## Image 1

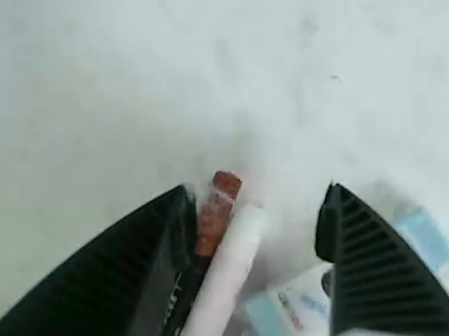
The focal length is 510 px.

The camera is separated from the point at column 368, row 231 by 111 millimetres.
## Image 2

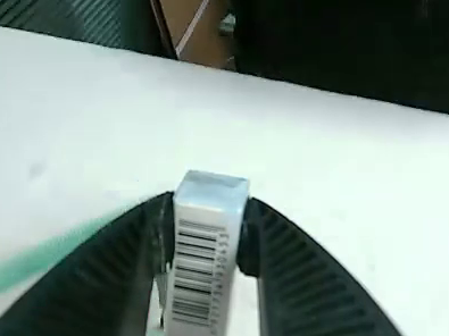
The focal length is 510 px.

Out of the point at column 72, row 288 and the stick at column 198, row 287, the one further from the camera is the stick at column 198, row 287.
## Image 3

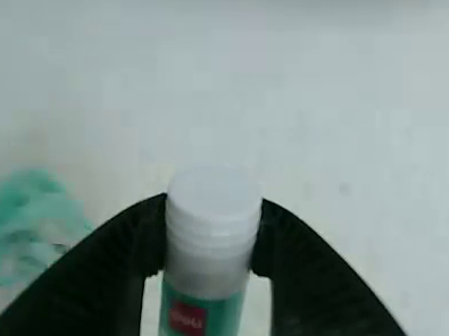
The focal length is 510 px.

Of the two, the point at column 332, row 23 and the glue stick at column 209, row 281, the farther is the point at column 332, row 23.
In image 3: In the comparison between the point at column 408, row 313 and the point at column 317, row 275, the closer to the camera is the point at column 317, row 275.
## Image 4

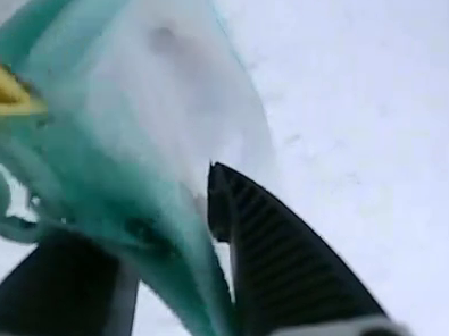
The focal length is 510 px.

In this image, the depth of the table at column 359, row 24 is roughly 374 millimetres.
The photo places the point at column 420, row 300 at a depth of 395 millimetres.
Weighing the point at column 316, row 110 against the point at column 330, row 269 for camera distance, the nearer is the point at column 330, row 269.
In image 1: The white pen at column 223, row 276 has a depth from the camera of 155 millimetres.
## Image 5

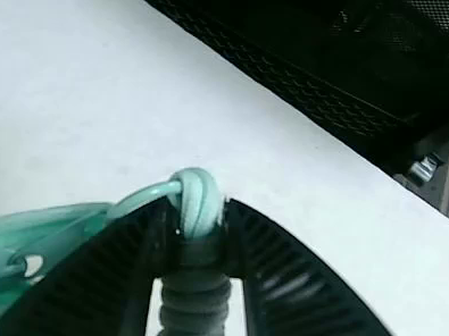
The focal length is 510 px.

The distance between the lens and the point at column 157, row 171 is 406 millimetres.
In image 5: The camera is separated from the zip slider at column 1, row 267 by 148 millimetres.
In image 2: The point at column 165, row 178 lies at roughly 526 millimetres from the camera.
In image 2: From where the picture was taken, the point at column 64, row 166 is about 546 millimetres away.
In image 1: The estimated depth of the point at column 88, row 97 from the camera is 190 millimetres.
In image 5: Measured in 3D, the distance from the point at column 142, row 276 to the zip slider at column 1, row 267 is 60 millimetres.
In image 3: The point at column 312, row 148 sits 402 millimetres from the camera.
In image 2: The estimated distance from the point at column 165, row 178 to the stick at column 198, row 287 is 391 millimetres.
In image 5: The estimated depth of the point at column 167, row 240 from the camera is 131 millimetres.
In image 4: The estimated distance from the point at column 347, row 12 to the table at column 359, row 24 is 14 millimetres.
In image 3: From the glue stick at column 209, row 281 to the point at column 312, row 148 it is 285 millimetres.
